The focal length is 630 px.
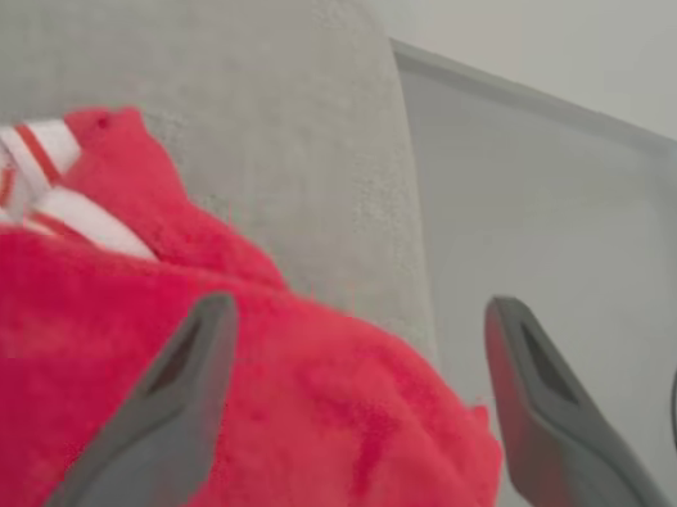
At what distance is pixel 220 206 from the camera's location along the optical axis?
0.24 metres

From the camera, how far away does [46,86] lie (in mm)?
219

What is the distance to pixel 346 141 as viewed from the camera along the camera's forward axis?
0.29 m

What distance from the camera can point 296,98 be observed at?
288 mm

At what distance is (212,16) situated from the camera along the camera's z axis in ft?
0.92

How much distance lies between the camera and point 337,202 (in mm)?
276

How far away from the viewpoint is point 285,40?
302 millimetres

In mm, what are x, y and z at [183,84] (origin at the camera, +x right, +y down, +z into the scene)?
(-63, -68, 254)

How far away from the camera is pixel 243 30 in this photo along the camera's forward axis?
0.948ft

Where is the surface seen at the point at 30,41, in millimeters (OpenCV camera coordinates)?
(-110, -76, 223)

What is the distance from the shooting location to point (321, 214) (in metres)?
0.27
